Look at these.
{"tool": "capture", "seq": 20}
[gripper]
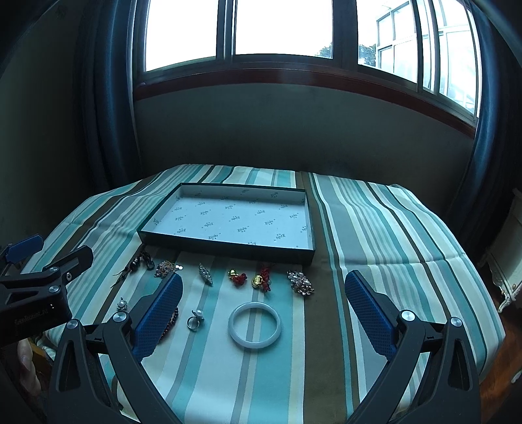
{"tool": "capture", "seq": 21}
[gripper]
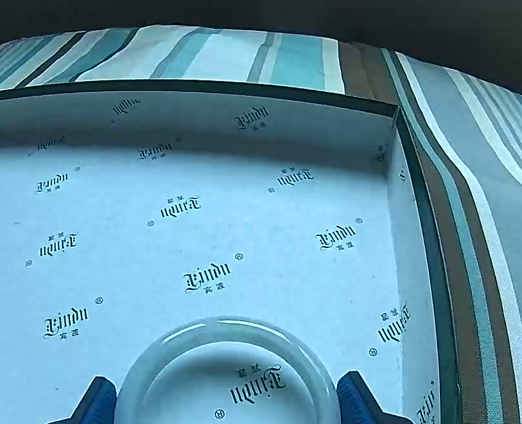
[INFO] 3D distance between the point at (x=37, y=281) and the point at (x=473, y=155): 11 inches.
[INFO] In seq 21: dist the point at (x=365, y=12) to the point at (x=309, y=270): 23 inches.
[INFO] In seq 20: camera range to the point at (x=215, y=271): 12 inches.
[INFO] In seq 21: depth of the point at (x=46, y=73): 14 inches.
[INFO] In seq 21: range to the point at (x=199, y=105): 8 inches.
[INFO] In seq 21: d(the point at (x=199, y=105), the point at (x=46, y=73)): 10 inches.
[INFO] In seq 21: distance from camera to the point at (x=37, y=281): 6 inches.
